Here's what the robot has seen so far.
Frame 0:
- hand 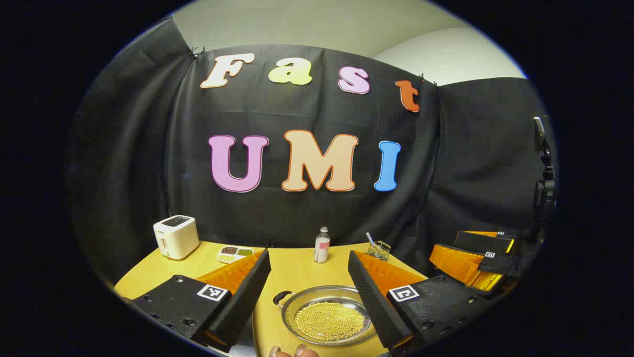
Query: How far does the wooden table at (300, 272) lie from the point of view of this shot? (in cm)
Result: 53.9 centimetres
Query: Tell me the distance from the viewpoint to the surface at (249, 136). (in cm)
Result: 71.2 centimetres
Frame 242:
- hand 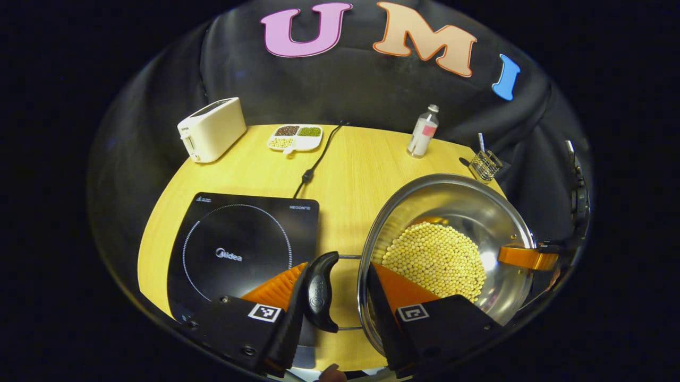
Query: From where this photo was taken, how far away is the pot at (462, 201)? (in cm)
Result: 17.8 centimetres
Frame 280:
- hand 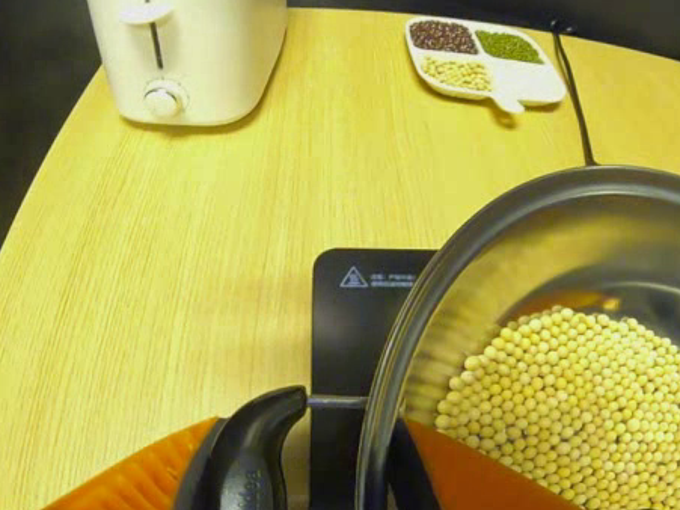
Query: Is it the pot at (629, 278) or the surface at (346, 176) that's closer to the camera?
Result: the pot at (629, 278)
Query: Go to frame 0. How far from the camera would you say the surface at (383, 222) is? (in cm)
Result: 83.6 centimetres
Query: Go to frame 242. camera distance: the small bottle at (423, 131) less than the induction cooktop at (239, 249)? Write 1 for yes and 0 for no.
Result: 0
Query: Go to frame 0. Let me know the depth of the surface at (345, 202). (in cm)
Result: 79.7 centimetres
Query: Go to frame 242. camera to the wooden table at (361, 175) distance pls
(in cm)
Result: 39.8 centimetres
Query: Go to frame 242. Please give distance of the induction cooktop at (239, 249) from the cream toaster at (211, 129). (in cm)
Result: 38.4 centimetres
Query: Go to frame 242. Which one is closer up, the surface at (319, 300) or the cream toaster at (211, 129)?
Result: the surface at (319, 300)
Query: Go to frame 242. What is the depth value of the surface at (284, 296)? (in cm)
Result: 8.2 centimetres
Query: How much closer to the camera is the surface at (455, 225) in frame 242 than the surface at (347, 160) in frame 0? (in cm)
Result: 58.1 centimetres
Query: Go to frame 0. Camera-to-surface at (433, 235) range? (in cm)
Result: 75.1 centimetres
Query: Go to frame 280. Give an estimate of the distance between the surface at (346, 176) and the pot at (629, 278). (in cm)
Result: 21.9 centimetres
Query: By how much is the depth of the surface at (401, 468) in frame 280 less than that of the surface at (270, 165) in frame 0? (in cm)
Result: 62.2 centimetres
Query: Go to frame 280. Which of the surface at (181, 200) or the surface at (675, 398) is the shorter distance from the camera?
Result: the surface at (675, 398)
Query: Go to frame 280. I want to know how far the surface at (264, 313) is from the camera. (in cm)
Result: 28.6 centimetres
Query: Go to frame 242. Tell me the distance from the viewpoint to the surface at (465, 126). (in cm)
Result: 48.6 centimetres
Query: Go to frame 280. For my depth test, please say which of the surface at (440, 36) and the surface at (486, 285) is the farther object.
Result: the surface at (440, 36)
